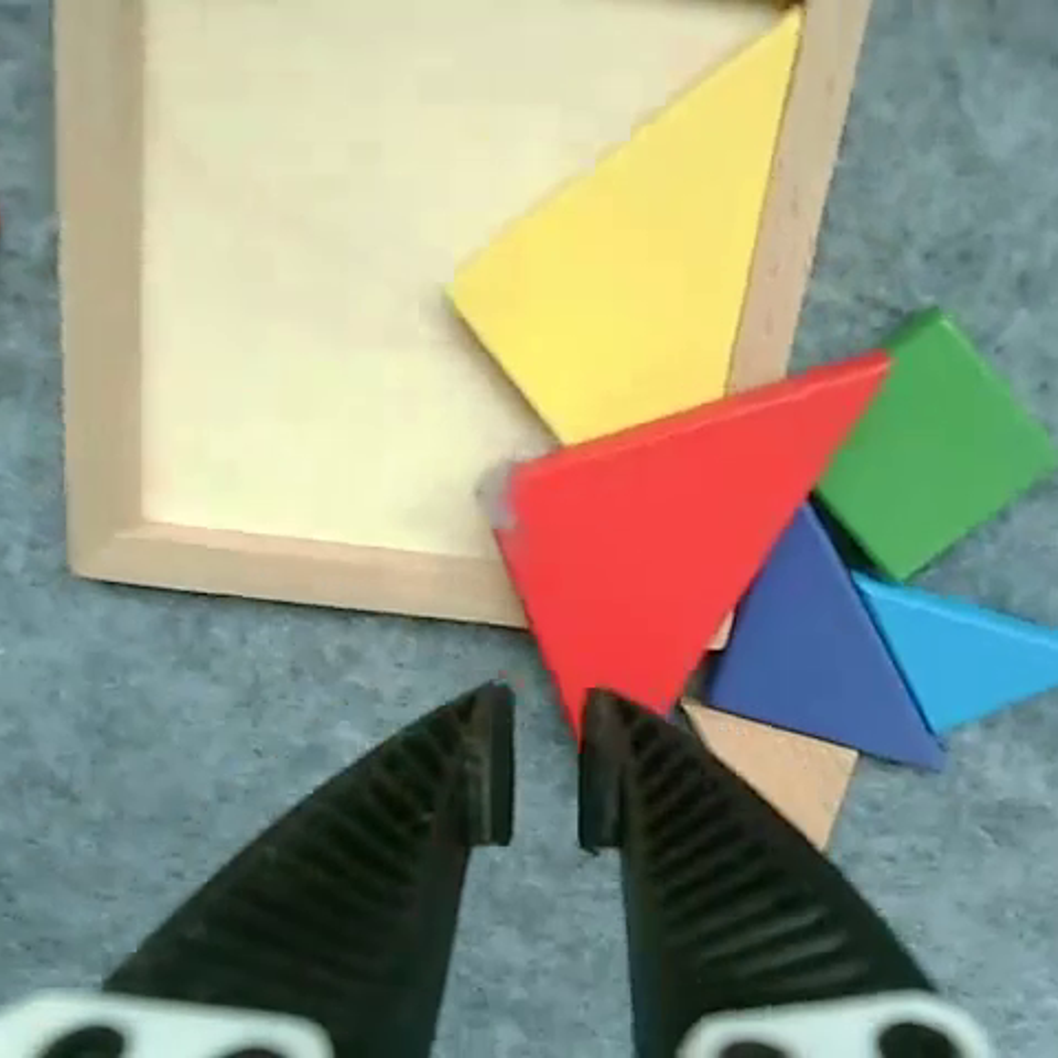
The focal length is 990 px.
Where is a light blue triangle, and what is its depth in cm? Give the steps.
Location: (968, 660)
Opposite edges: (954, 726), (987, 611)
Span in the image = √((987 − 954)² + (726 − 611)²) = 120 px
Physical span ≈ 2.2 cm
Depth = focal length × physical span ÷ span in the image = 990 × 2.2 ÷ 120 = 18.1 cm
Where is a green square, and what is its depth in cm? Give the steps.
Location: (944, 446)
Opposite edges: (838, 516), (1000, 378)
Span in the image = √((1000 − 838)² + (516 − 378)²) = 213 px
Physical span ≈ 3.4 cm
Depth = focal length × physical span ÷ span in the image = 990 × 3.4 ÷ 213 = 15.8 cm
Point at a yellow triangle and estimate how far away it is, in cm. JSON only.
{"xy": [607, 296], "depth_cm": 16.1}
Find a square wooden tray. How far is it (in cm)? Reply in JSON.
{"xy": [283, 166], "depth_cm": 16.3}
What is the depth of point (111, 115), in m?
0.16
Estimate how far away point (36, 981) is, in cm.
21.5
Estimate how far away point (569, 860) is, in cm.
20.5
